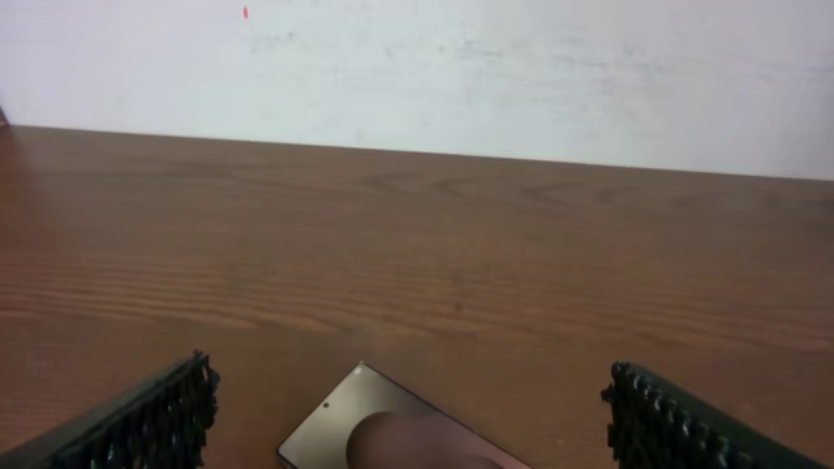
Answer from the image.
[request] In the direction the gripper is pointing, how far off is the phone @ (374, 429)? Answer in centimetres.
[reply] 10.2 centimetres forward.
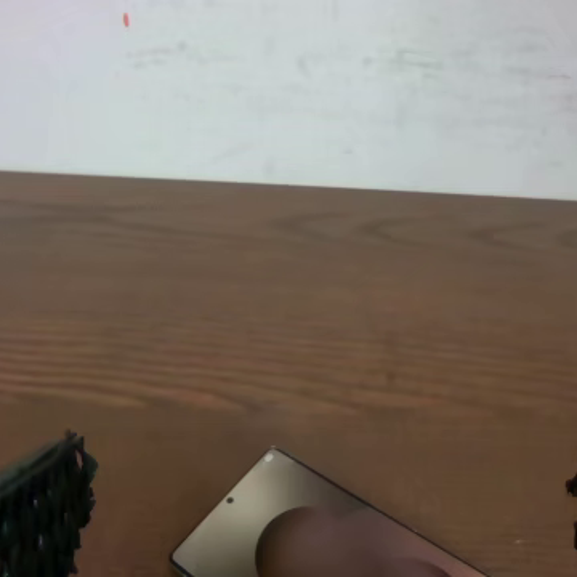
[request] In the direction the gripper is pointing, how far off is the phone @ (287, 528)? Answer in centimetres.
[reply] 10.2 centimetres forward.
